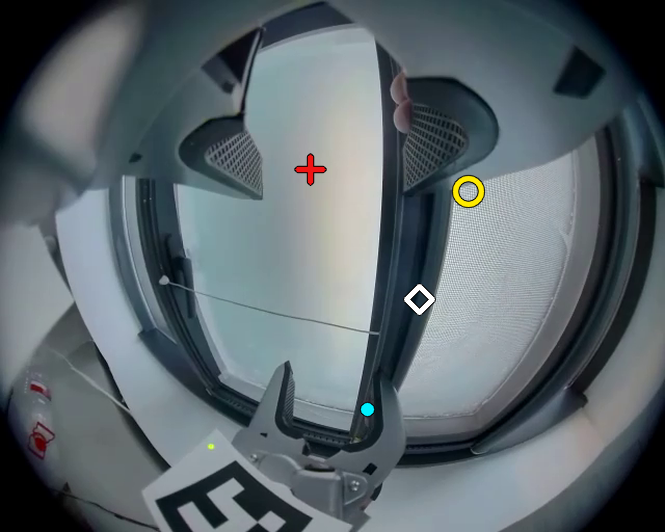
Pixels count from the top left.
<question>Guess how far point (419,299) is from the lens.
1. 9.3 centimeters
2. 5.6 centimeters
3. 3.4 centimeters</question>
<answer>1</answer>
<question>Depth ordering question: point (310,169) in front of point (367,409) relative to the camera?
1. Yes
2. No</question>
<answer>2</answer>
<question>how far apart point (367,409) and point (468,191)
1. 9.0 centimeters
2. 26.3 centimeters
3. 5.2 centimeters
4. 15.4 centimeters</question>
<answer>2</answer>
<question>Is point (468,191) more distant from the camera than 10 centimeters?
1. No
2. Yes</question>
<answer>2</answer>
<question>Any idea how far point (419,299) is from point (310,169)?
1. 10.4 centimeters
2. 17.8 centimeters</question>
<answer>2</answer>
